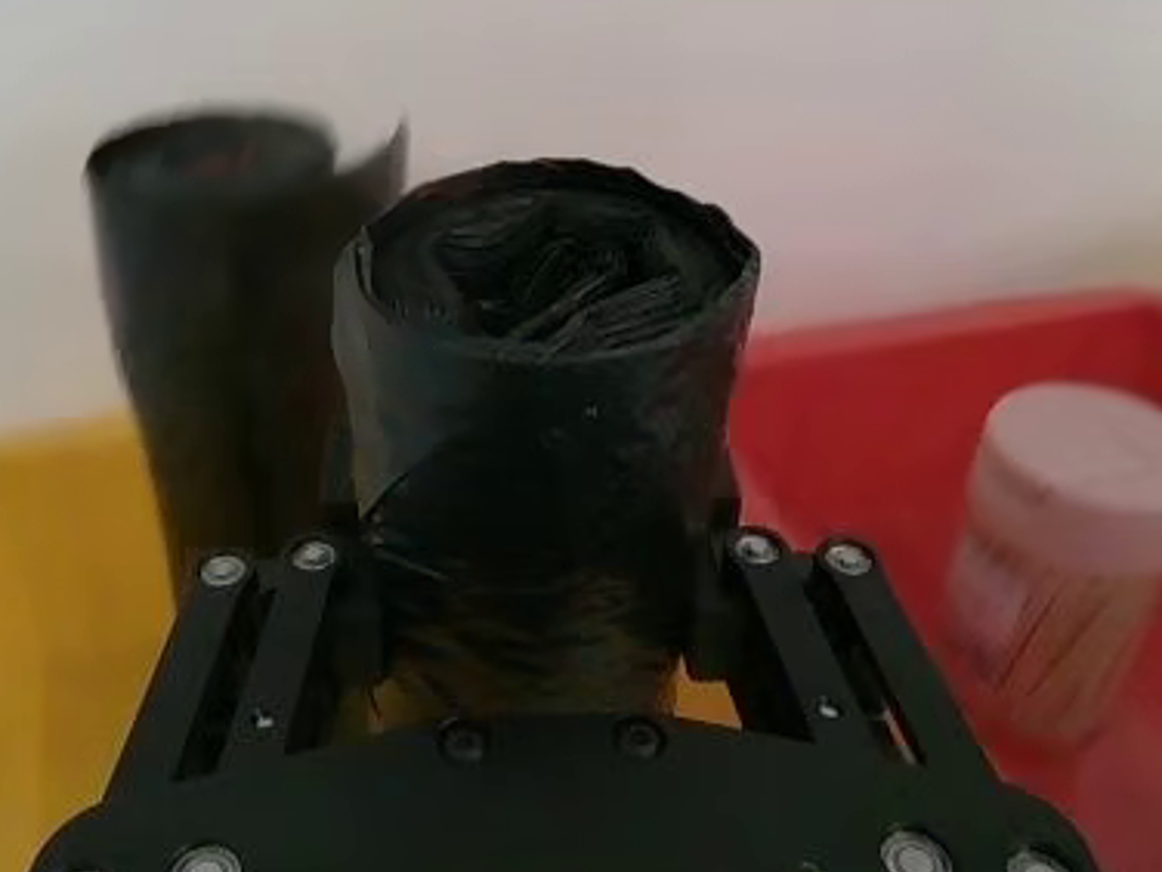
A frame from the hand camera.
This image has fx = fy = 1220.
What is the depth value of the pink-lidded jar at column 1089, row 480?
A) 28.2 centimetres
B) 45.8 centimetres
A)
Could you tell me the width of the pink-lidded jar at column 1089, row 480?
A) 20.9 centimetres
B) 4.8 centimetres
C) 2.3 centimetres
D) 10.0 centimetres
B)
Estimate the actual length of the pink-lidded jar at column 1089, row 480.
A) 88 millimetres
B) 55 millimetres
A)
